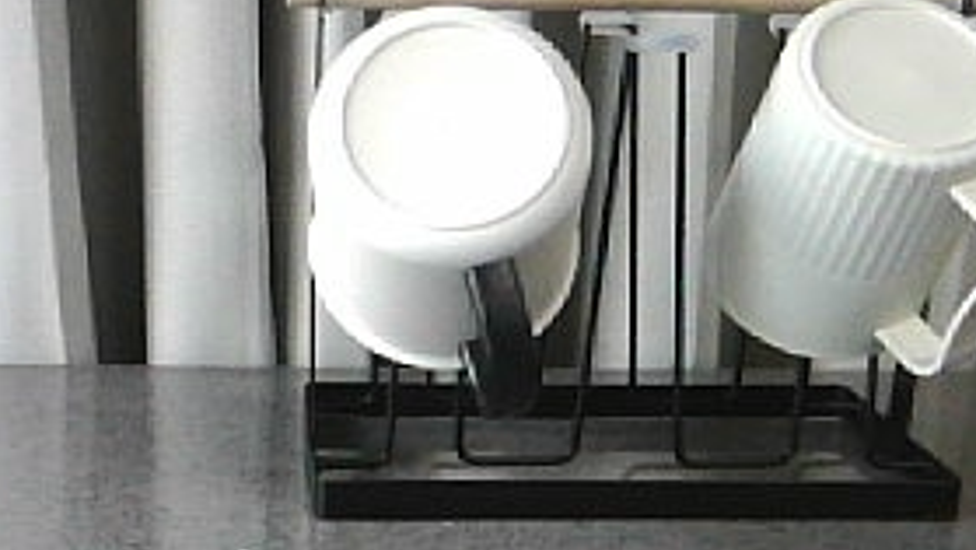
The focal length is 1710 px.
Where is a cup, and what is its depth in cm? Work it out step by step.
Location: (865, 176)
Endpoints: (822, 355), (967, 24)
Size in the image = sqrt((967 - 822)^2 + (355 - 24)^2) = 361 px
Physical size: about 11.4 cm
Depth = focal length * physical size / size in the image = 1710 * 11.4 / 361 = 54.0 cm
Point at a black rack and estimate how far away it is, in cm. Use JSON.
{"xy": [757, 439], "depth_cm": 66.8}
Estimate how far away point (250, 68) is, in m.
0.727
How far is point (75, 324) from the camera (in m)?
0.763
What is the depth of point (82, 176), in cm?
75.4
